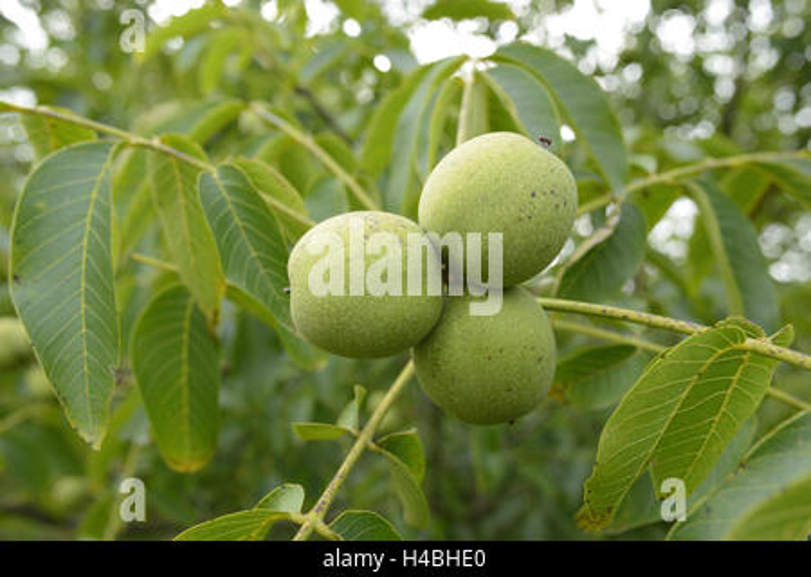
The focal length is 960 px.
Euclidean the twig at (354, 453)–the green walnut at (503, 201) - 89 millimetres.
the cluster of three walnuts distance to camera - 295 millimetres.
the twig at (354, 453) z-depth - 296 millimetres.
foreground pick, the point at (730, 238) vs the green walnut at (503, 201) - The green walnut at (503, 201).
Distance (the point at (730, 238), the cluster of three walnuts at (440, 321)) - 142 millimetres.
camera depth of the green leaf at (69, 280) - 297 millimetres.
